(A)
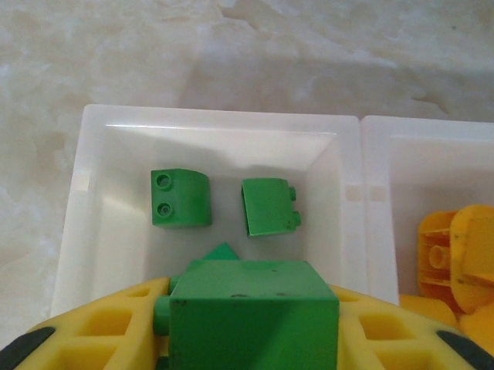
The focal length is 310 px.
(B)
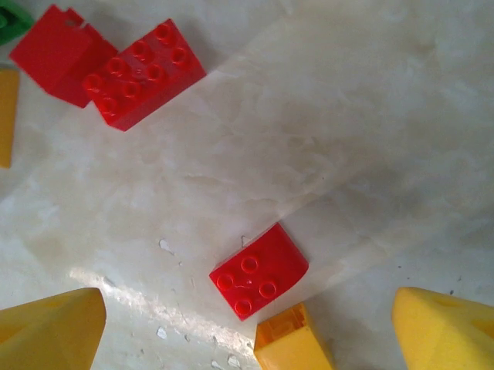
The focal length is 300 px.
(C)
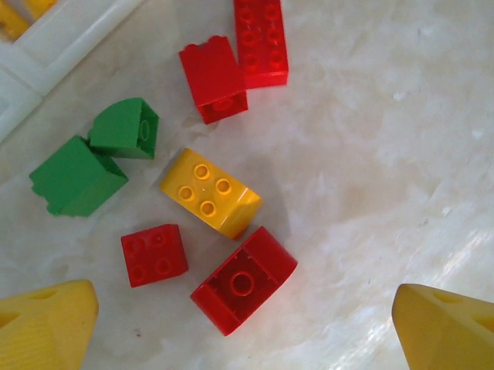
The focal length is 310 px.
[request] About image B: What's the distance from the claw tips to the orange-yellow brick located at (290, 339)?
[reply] 0.074 m
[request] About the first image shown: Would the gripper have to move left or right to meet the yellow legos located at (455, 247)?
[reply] right
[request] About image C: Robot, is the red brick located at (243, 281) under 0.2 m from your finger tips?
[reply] yes
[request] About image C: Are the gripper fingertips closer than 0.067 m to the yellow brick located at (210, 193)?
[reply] no
